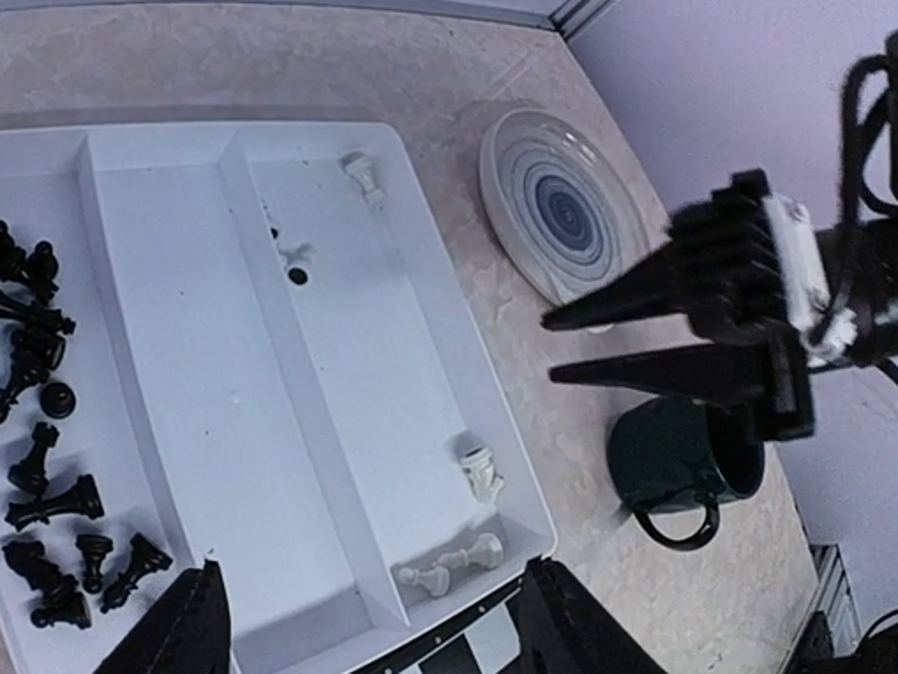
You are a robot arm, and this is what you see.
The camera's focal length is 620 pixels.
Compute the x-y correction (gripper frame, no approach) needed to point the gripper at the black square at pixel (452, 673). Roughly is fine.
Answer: 4cm to the right, 20cm down
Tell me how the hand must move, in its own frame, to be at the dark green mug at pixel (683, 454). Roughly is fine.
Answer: 20cm to the right, 17cm down, 21cm forward
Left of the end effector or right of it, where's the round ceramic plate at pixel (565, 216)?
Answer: right
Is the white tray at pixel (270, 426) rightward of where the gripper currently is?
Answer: no
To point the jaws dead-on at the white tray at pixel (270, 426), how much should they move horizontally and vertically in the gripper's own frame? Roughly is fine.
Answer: 5cm to the left, 10cm down
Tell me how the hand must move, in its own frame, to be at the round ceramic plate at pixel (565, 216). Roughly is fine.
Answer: 16cm to the right, 7cm down, 39cm forward
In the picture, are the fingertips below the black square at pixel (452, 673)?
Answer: no
